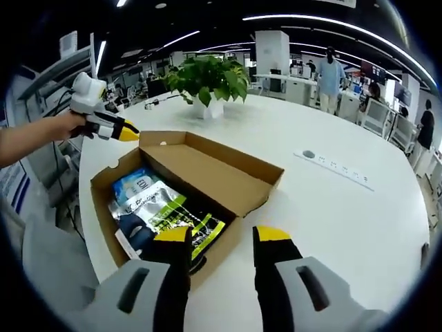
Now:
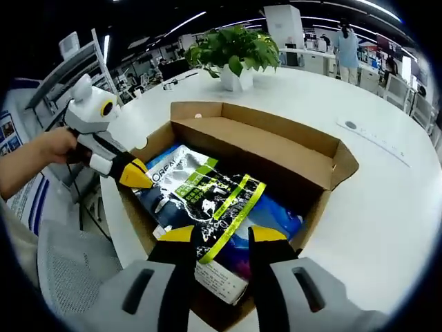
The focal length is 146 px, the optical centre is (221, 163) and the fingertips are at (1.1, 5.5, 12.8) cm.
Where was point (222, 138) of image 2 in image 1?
[171, 169]
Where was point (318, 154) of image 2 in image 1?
[260, 182]
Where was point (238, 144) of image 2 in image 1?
[181, 175]
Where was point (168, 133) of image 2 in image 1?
[135, 157]
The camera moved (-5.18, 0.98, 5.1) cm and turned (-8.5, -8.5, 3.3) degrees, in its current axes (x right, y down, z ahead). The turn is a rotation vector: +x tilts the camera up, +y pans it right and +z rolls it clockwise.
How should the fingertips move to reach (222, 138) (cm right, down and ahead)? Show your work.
Match in image 1: (171, 169)
Lens distortion: too large to triangulate
Depth ≈ 19.6 cm
Right of the camera = (x - centre x) · depth / focal length = (222 - 221) · 19.6 / 146 = 0.1 cm
Down from the camera = (y - centre y) · depth / focal length = (138 - 163) · 19.6 / 146 = -3.4 cm
Offset = (right, down, depth) - fingertips = (0.1, -3.4, 19.6) - (1.1, 5.5, 12.8) = (-1.0, -8.9, 6.8) cm
If I closed now, would that point be between the fingertips? no
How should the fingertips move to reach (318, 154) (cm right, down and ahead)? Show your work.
Match in image 1: (260, 182)
Lens distortion: too large to triangulate
Depth ≈ 21.5 cm
Right of the camera ≈ 17.0 cm
Down from the camera ≈ -1.6 cm
Offset = (right, down, depth) - fingertips = (17.0, -1.6, 21.5) - (1.1, 5.5, 12.8) = (15.9, -7.1, 8.7) cm
If I closed now, would that point be between the fingertips? no
